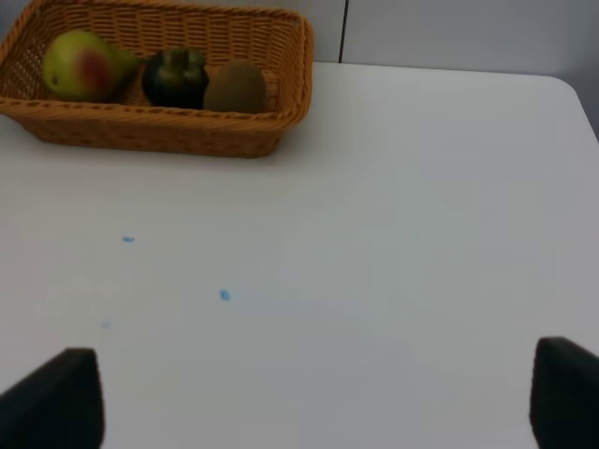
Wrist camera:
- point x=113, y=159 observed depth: 582 millimetres.
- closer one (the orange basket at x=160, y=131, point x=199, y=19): The orange basket at x=160, y=131.
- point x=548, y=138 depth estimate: 640 millimetres.
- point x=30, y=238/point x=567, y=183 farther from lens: Point x=567, y=183.
